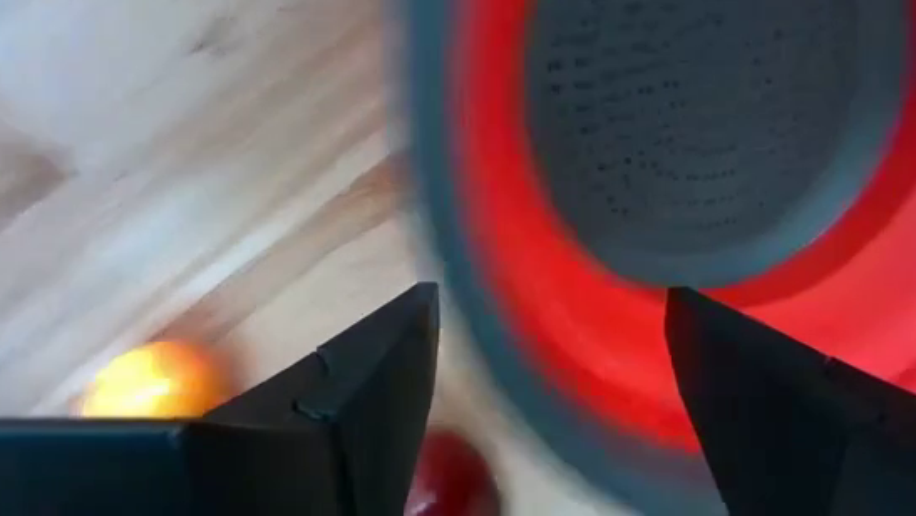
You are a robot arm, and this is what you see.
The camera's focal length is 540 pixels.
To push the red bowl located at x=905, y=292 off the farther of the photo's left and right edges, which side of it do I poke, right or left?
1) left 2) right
2)
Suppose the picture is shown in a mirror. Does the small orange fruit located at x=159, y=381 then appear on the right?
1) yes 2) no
1)
